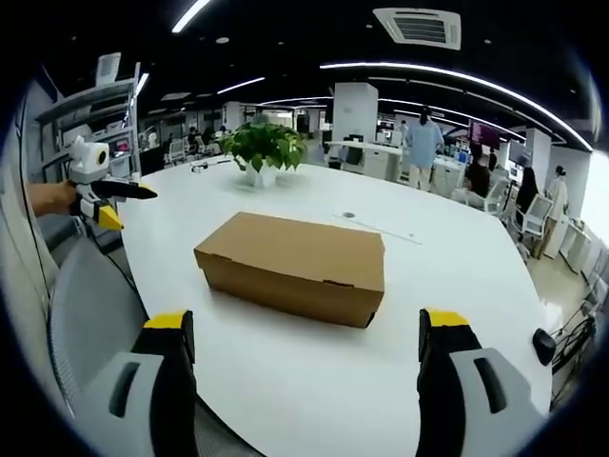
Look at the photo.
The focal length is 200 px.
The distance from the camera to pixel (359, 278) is 25.2 centimeters.
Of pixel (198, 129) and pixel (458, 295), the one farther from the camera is pixel (198, 129).
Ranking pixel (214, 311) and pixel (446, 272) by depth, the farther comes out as pixel (446, 272).
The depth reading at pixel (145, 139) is 439.5 centimeters.
